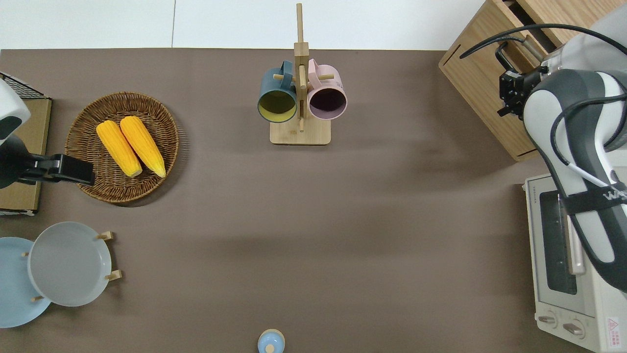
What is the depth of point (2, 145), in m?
0.382
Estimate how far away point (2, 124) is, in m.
0.348
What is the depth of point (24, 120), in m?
0.363
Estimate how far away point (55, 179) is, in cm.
46.1
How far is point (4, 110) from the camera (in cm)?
34.7
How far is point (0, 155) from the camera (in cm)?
38.0
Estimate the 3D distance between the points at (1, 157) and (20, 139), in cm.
4.3
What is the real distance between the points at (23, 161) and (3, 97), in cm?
9.1
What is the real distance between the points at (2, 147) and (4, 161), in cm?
1.6
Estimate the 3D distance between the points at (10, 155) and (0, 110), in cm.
7.0
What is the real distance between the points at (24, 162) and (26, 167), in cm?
0.8
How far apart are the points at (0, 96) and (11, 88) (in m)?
0.017
